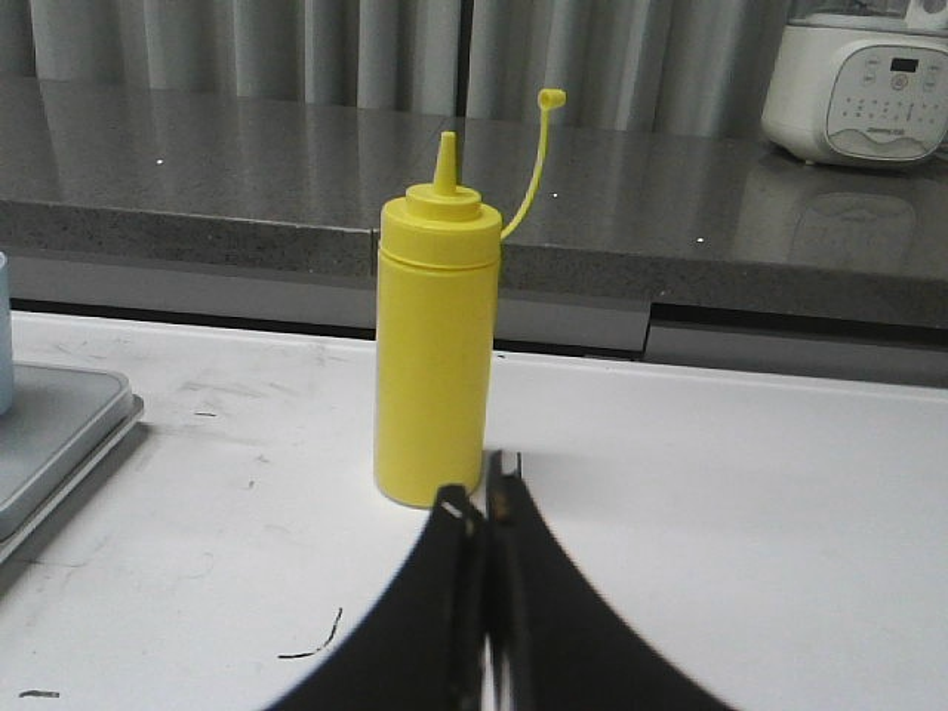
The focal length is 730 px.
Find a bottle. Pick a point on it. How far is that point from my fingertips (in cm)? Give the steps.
Where the fingertips would meet: at (488, 538), depth: about 11.7 cm
Bottle: at (433, 354), depth: about 36.1 cm
Ahead = object depth - fingertip depth = 36.1 - 11.7 = 24.4 cm
Right of the fingertips: about -2.1 cm
Down from the fingertips: about -2.4 cm
Total distance = sqrt(ahead^2 + right^2 + down^2) = sqrt(24.4^2 + (-2.1)^2 + (-2.4)^2) = 24.6 cm
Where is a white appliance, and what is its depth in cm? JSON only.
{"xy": [862, 88], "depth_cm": 84.9}
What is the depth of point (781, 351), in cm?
59.3
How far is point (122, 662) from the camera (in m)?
0.306
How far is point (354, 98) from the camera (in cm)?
116.2
